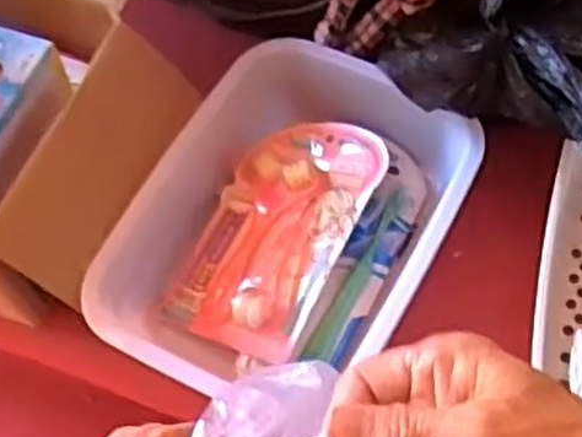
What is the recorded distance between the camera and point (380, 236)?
68.6 centimetres

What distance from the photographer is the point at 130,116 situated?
0.697 meters

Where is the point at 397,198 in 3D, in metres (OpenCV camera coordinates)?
(0.087, -0.016, 0.709)

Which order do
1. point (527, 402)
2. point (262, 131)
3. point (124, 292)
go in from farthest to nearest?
point (262, 131) → point (124, 292) → point (527, 402)

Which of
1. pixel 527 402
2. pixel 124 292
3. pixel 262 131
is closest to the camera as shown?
pixel 527 402

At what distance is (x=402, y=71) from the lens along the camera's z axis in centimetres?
64.1

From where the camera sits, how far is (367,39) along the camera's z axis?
0.720 m

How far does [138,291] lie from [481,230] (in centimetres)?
27.2

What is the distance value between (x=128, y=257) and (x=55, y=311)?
3.44 inches

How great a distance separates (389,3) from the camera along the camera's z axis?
0.705m

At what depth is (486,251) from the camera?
68.2 cm

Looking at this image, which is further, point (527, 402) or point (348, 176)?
point (348, 176)

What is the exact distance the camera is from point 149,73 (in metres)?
0.700

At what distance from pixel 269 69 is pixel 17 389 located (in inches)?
16.62

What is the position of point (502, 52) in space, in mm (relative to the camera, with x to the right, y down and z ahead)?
(134, -105, 553)

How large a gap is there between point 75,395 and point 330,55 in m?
0.432

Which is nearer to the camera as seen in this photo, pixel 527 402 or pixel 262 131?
pixel 527 402

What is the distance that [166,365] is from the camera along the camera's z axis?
0.604 metres

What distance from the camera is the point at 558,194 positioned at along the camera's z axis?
605mm

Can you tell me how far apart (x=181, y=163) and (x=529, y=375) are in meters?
0.449

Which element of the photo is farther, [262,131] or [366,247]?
[262,131]

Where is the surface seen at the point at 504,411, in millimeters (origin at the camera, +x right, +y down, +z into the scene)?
(66, 60, 264)

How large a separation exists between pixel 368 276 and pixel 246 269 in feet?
0.311
